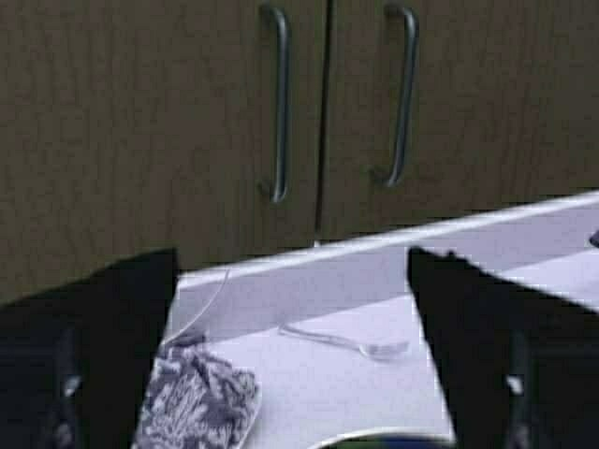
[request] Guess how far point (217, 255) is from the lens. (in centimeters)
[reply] about 75.6 cm
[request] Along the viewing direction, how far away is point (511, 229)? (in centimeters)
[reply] about 92.9 cm
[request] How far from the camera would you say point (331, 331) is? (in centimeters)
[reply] about 81.0 cm
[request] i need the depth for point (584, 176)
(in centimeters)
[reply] about 99.0 cm
